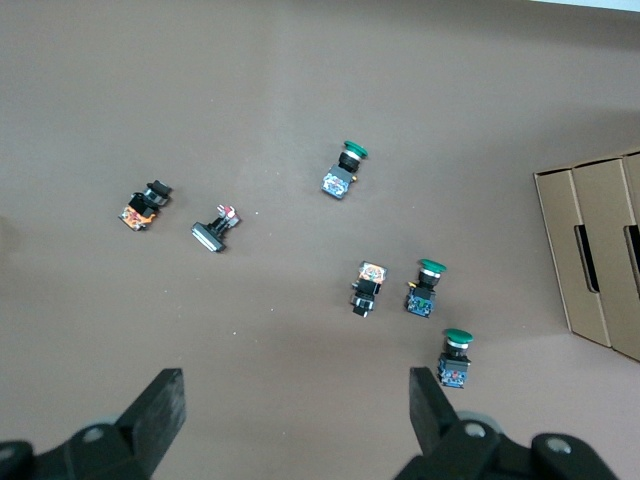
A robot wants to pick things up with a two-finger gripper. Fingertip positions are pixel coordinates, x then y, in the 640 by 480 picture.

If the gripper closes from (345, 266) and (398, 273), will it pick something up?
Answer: Yes

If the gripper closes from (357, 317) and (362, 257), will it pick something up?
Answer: Yes

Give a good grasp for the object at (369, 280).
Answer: [[347, 282], [383, 296]]

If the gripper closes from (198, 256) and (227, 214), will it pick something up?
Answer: No

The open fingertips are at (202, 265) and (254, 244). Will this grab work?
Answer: No

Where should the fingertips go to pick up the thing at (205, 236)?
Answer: [[209, 198], [223, 257]]

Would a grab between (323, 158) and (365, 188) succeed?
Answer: Yes

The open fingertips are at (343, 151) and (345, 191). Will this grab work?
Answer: No

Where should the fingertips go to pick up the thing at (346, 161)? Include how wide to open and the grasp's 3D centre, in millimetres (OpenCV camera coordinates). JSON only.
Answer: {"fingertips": [[327, 161], [362, 181]], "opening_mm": 58, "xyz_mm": [32, -100, 555]}

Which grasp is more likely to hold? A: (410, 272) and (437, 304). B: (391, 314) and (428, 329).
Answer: A

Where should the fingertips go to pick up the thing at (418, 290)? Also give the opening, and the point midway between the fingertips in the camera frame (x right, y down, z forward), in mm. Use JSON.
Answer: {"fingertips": [[404, 280], [440, 292]], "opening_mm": 54, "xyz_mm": [145, 65, 560]}

